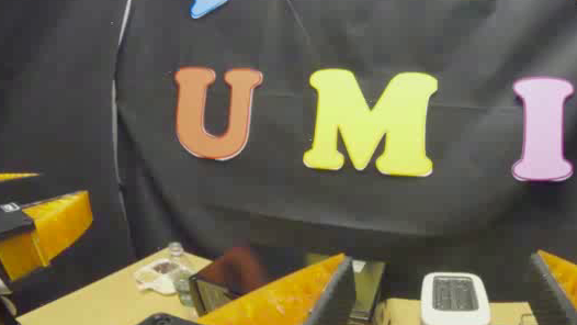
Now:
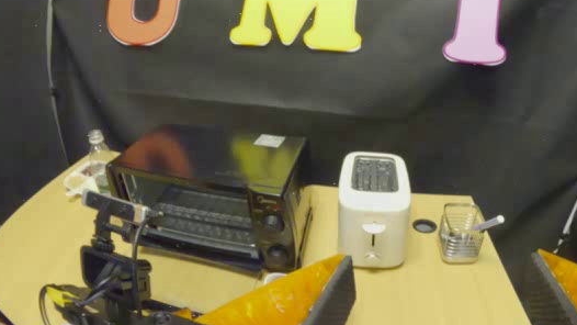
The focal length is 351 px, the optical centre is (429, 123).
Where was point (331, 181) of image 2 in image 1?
[410, 296]
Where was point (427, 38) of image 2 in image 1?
[496, 160]
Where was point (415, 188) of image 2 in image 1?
[492, 301]
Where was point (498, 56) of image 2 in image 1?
[565, 171]
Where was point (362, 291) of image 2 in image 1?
out of view
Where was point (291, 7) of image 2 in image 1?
[361, 132]
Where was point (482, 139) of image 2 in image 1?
[555, 249]
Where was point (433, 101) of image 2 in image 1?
[505, 217]
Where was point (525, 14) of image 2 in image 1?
out of view
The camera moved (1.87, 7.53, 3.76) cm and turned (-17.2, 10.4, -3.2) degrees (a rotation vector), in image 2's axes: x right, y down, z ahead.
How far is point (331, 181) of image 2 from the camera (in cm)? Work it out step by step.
Same point in image 1: (410, 296)
Lens distortion: too large to triangulate
Estimated depth ≈ 95.8 cm
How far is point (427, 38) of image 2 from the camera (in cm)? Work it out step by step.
Same point in image 1: (496, 160)
Lens distortion: too large to triangulate
Estimated depth ≈ 86.4 cm
